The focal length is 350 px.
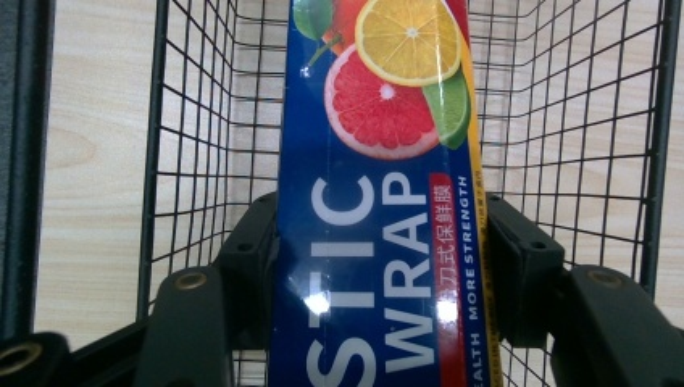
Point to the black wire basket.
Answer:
(184, 121)

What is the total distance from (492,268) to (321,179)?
0.040 metres

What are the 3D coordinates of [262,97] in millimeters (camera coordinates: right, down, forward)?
(-38, -46, 169)

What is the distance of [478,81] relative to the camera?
0.580 feet

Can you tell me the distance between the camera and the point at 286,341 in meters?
0.063

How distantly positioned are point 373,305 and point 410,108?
0.041 m

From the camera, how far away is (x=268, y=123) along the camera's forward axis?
169 mm

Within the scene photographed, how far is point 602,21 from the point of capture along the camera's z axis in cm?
18.0

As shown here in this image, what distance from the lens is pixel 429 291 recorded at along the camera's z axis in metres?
0.064

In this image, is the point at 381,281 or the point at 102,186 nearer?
the point at 381,281

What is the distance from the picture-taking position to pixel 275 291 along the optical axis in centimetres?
6.6

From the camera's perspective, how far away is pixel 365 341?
0.204ft

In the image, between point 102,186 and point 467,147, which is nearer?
point 467,147

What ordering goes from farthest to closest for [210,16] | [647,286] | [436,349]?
1. [210,16]
2. [647,286]
3. [436,349]

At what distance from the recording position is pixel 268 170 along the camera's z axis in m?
0.170

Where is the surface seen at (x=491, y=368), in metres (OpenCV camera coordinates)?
(0.027, 0.032, 0.062)

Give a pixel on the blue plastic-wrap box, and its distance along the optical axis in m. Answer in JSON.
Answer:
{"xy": [379, 200], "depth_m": 0.068}

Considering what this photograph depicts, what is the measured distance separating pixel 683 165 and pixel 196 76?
257 millimetres

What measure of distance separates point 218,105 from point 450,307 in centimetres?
14.4
